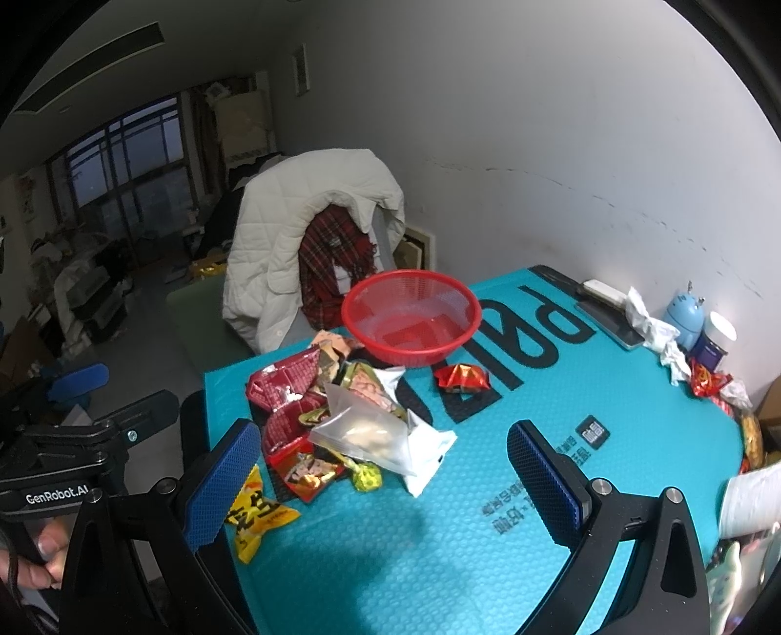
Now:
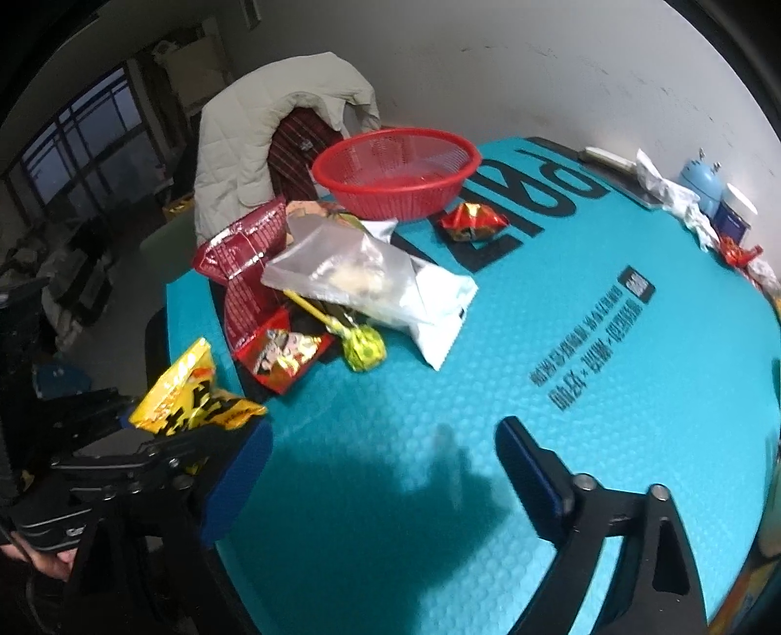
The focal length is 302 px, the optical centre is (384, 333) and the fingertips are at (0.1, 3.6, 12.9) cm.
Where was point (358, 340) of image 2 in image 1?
[364, 474]
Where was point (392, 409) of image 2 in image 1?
[380, 521]
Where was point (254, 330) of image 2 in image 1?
[285, 444]
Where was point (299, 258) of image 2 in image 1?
[333, 426]
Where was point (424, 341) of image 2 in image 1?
[409, 480]
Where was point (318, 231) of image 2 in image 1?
[348, 410]
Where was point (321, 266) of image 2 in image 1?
[347, 432]
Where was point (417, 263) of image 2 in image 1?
[413, 421]
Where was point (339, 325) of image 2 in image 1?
[352, 463]
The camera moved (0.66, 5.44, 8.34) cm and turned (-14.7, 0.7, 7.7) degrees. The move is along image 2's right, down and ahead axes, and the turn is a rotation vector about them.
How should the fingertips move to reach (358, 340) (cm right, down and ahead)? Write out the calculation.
Match in image 1: (364, 474)
Lens distortion: too large to triangulate
Depth ≈ 18.2 cm
Right of the camera = (x − centre x) × depth / focal length = (358 − 384) × 18.2 / 302 = -1.6 cm
Down from the camera = (y − centre y) × depth / focal length = (340 − 333) × 18.2 / 302 = 0.4 cm
Offset = (right, down, depth) − fingertips = (-1.6, 0.4, 18.2) − (0.1, 3.6, 12.9) = (-1.7, -3.2, 5.3) cm
If I closed now, would that point be between the fingertips? no
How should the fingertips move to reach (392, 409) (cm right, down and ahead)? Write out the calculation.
Match in image 1: (380, 521)
Lens distortion: too large to triangulate
Depth ≈ 17.8 cm
Right of the camera = (x − centre x) × depth / focal length = (392 − 384) × 17.8 / 302 = 0.5 cm
Down from the camera = (y − centre y) × depth / focal length = (409 − 333) × 17.8 / 302 = 4.5 cm
Offset = (right, down, depth) − fingertips = (0.5, 4.5, 17.8) − (0.1, 3.6, 12.9) = (0.4, 0.9, 4.9) cm
If I closed now, would that point be between the fingertips? no
